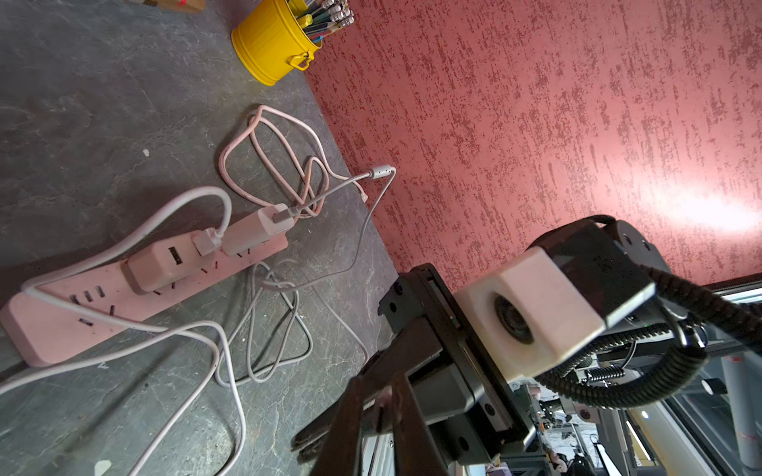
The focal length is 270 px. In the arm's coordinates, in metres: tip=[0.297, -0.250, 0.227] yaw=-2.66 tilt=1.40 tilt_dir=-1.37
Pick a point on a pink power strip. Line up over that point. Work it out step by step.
Pink power strip: pixel (64, 333)
Spot straight below the gripper: (95, 447)
Gap right in the image ~ -0.055 m
Gap up in the image ~ 0.043 m
Image right, in the arm's axes = (cos(yaw), sin(yaw)) = (cos(-2.66), sin(-2.66)) = (-0.886, -0.463)
Image up, in the arm's axes = (-sin(yaw), cos(yaw)) = (0.463, -0.886)
Move = gap right * image right + gap up * image up = -0.055 * (-0.886, -0.463) + 0.043 * (0.463, -0.886) = (0.069, -0.013) m
New position = tip + move = (0.297, -0.250) + (0.069, -0.013) = (0.366, -0.263) m
Distance to move = sqrt(0.069**2 + (-0.013)**2) = 0.070 m
Lined up to begin with (within 0.02 m)? 0.070 >= 0.02, so no
